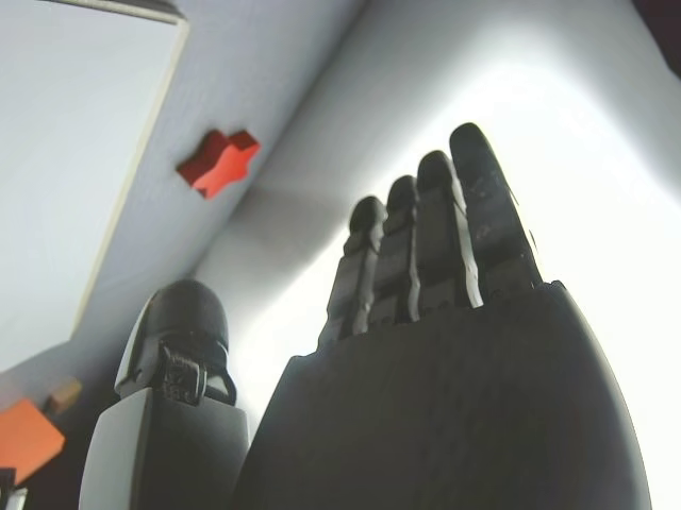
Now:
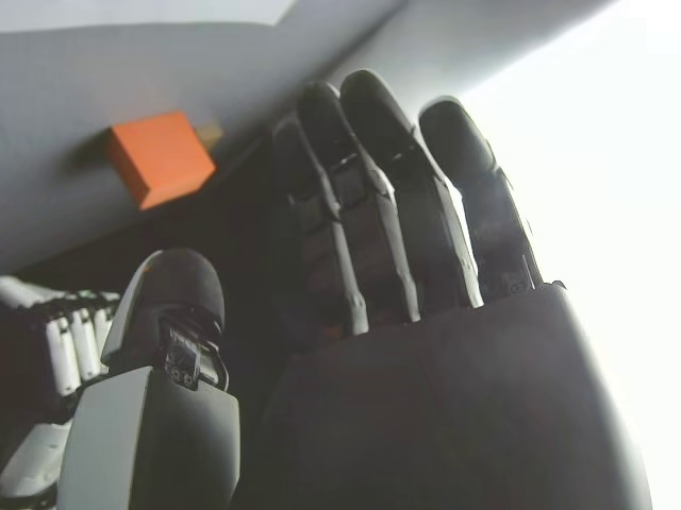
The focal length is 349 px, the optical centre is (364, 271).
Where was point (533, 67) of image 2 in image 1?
[312, 281]
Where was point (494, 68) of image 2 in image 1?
[287, 285]
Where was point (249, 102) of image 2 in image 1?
[101, 357]
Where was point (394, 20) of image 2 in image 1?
[206, 266]
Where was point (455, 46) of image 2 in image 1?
[255, 276]
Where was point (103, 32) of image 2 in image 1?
out of view
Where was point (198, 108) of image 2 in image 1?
[45, 390]
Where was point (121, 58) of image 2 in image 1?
out of view
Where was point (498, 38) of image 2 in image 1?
[280, 267]
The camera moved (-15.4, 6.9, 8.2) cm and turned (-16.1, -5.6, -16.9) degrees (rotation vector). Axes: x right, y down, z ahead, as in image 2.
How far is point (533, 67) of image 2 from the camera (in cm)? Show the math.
Same point in image 1: (312, 281)
Lens distortion: small
Without the rotation = (312, 281) rotated by (16.1, 5.6, 16.9) degrees = (359, 172)
Parallax in x = 359 - 533 = -174 px
Pixels from centre = 359 - 364 = -5 px
Depth = (focal length * move right - pixels from centre * move ahead) / parallax = (349 * (-15.4) - (-5) * 8.2) / (-174) = (-5374.6 - (-41)) / (-174) = -5333.6 / (-174) = 30.7 cm
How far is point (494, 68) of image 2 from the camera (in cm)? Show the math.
Same point in image 1: (287, 285)
Lens distortion: small
Without the rotation = (287, 285) rotated by (16.1, 5.6, 16.9) degrees = (334, 168)
Parallax in x = 334 - 494 = -160 px
Pixels from centre = 334 - 364 = -30 px
Depth = (focal length * move right - pixels from centre * move ahead) / parallax = (349 * (-15.4) - (-30) * 8.2) / (-160) = (-5374.6 - (-246)) / (-160) = -5128.6 / (-160) = 32.1 cm
